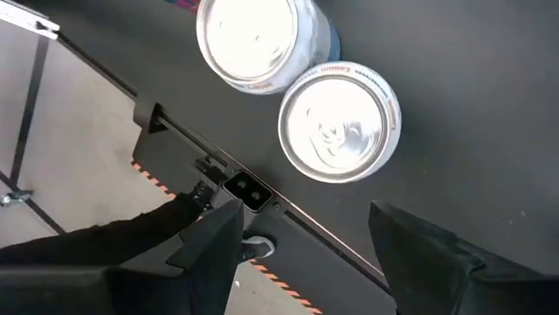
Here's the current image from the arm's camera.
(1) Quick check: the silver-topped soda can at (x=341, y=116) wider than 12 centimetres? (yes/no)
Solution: no
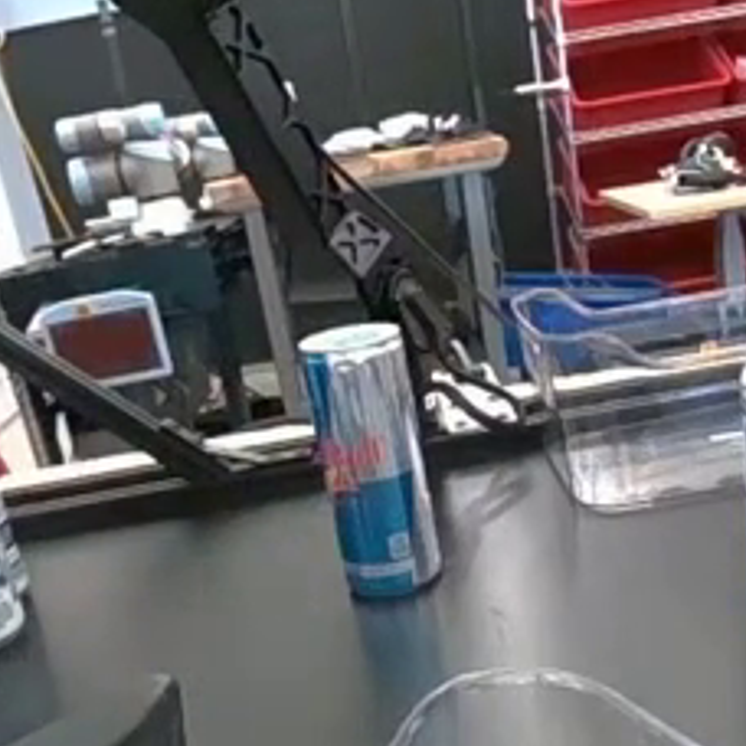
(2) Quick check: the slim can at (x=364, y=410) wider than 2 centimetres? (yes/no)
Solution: yes
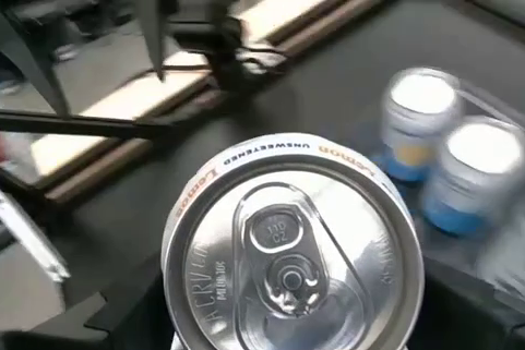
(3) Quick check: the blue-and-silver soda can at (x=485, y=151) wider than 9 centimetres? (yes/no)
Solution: no
